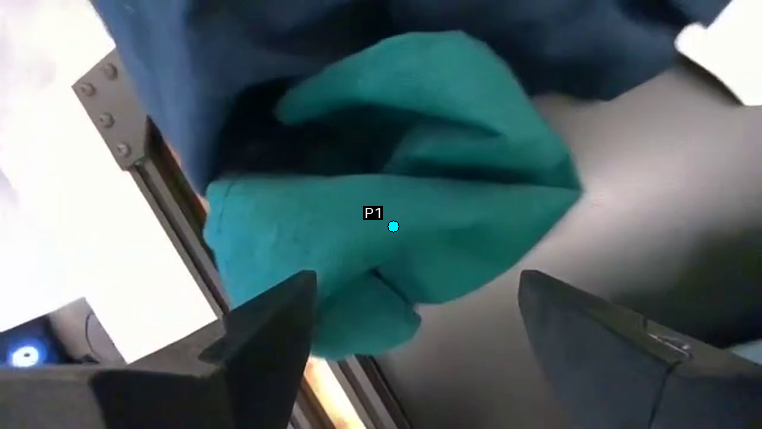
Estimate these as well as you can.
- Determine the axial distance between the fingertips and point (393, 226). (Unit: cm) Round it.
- roughly 4 centimeters
